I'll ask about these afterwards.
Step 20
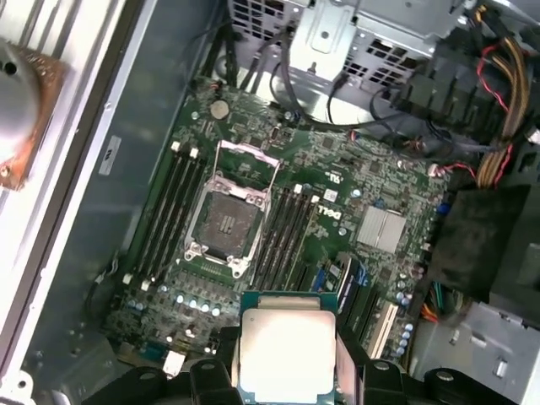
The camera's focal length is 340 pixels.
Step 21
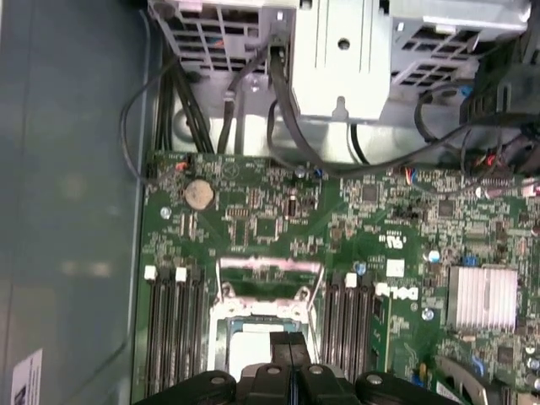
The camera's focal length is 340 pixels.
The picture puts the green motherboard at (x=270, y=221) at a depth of 241 mm.
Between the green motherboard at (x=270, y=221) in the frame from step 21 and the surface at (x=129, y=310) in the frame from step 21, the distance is 115 mm.
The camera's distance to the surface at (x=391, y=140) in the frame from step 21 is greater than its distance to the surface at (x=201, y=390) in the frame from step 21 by 165 mm.
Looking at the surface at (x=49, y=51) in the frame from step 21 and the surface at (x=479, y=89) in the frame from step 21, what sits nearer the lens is the surface at (x=49, y=51) in the frame from step 21.
